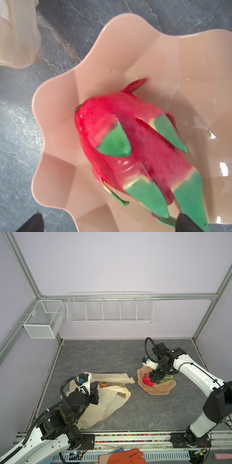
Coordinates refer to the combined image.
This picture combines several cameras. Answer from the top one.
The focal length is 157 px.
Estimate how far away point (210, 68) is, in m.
0.159
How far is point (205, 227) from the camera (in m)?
0.155
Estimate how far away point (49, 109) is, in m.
0.157
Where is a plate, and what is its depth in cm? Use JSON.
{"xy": [197, 72], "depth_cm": 16.6}
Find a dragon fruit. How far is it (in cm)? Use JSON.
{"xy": [124, 144], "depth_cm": 11.2}
